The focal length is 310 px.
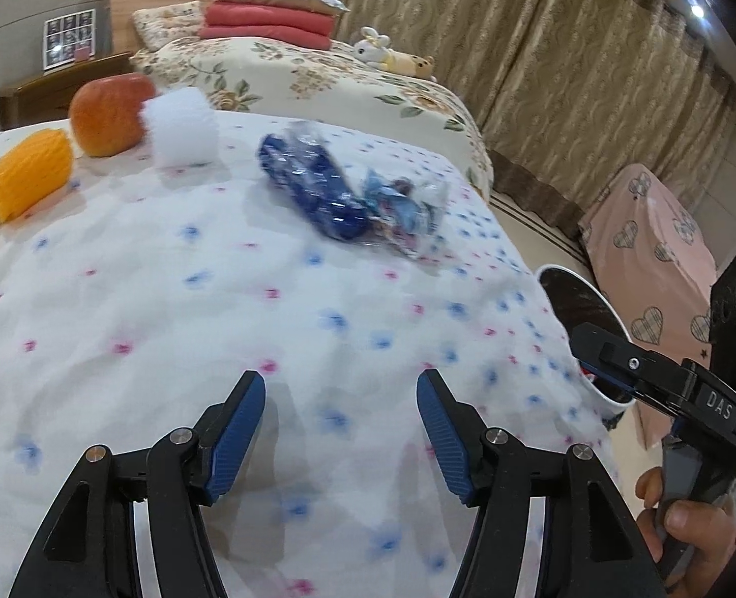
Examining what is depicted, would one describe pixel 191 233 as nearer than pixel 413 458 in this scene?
No

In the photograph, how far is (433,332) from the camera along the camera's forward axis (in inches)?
6.99

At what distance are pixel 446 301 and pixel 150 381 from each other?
0.565 ft

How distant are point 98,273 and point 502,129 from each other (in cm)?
209.5

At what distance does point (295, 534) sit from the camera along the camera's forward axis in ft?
0.290

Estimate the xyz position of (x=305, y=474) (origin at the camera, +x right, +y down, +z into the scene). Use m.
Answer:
(-0.022, 0.067, 0.106)

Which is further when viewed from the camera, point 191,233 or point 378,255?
point 378,255

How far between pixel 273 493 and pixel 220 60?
119.5 cm

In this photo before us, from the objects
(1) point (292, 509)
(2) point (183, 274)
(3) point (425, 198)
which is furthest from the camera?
(3) point (425, 198)

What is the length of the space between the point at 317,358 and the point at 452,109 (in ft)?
3.264

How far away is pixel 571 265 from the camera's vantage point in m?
1.641

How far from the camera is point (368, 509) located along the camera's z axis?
103 millimetres

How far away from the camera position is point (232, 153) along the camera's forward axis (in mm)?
244

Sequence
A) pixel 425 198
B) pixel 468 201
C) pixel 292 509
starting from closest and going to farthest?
pixel 292 509 → pixel 425 198 → pixel 468 201

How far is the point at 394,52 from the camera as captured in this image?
3.416ft

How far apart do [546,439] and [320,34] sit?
148.1cm

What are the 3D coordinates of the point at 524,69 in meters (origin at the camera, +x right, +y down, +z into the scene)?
(0.966, -1.333, 1.313)

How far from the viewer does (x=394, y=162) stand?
329 millimetres

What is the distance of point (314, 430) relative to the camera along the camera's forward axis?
119 millimetres

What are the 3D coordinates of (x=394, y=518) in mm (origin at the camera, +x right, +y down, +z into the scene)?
(13, 87, 103)

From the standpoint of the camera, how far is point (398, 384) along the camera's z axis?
0.147 metres

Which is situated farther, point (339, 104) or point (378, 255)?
point (339, 104)

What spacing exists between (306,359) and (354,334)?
0.030 meters
